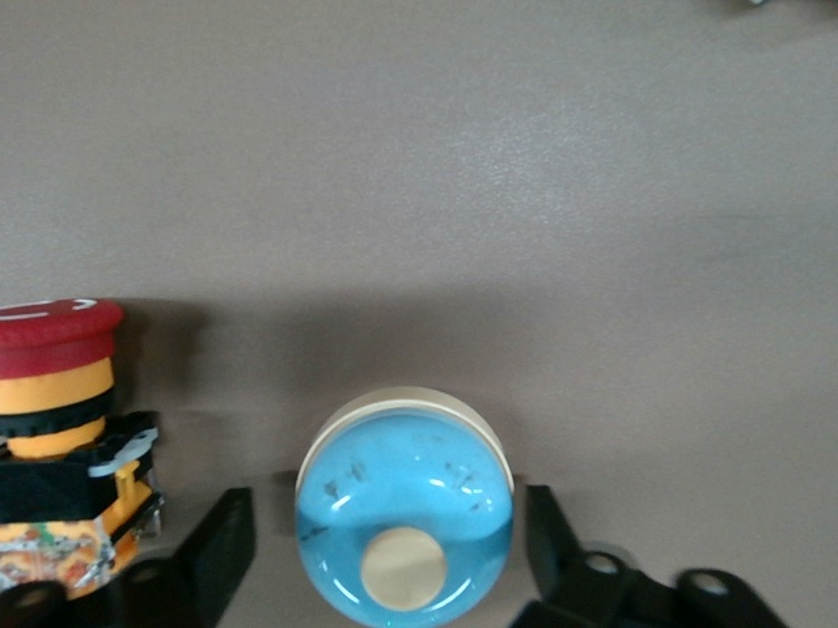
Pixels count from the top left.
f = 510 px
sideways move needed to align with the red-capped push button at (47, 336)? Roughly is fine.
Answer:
Approximately 8 cm left.
